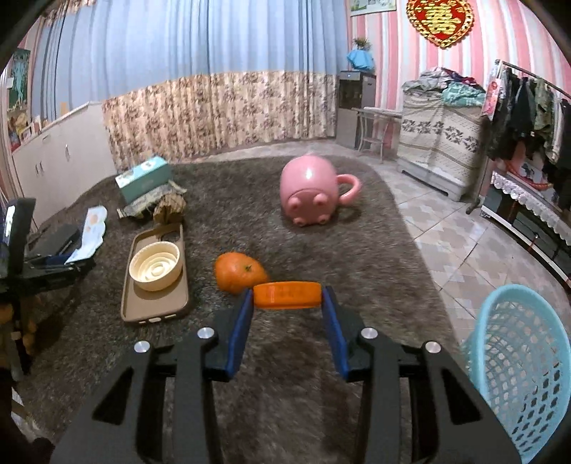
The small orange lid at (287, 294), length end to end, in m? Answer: 0.036
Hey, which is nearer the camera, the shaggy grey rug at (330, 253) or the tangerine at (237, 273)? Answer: tangerine
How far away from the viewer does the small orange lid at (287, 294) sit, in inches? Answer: 4.3
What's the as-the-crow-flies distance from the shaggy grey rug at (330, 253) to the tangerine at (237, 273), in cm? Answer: 9.9
